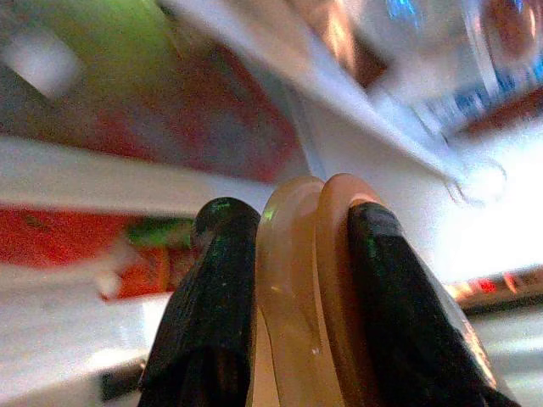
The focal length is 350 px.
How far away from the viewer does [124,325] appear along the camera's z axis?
25.27 inches

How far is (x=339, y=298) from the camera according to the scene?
0.224 ft

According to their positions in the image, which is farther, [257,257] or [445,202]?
[445,202]

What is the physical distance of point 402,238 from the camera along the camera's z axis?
7.5 centimetres

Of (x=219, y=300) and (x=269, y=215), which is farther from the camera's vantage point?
(x=269, y=215)

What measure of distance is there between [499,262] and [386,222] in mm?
372

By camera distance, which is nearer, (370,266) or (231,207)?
(370,266)

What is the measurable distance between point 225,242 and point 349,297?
28 millimetres

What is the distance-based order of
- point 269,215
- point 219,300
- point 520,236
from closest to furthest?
point 219,300 → point 269,215 → point 520,236

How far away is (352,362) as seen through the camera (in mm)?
62

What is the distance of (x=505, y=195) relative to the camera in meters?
0.37

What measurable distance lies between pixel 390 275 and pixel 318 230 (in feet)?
0.07

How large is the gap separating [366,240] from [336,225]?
0.033 ft

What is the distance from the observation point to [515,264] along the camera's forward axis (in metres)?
0.37

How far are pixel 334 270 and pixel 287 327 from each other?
0.02 meters

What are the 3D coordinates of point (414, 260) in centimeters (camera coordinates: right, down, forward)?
(2.6, 1.1, 6.8)

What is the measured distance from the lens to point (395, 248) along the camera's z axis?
70 mm

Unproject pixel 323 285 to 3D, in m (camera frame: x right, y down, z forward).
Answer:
(0.009, 0.017, 0.072)

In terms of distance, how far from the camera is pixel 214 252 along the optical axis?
72 mm

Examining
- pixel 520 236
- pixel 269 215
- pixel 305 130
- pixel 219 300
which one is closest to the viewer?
pixel 219 300

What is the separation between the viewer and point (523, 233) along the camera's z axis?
1.196 ft

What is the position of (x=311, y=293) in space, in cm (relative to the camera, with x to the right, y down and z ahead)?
(0.7, 1.9, 7.4)

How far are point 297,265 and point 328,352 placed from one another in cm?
1.9
